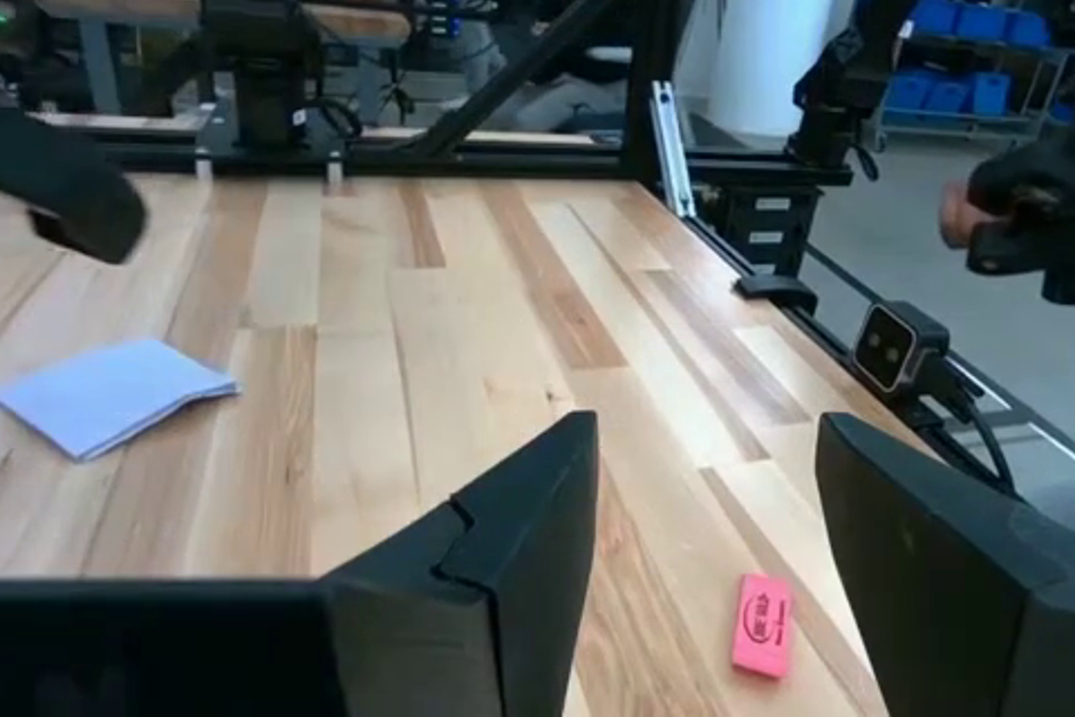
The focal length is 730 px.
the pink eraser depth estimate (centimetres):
28
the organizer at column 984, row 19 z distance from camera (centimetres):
407
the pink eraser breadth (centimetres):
2
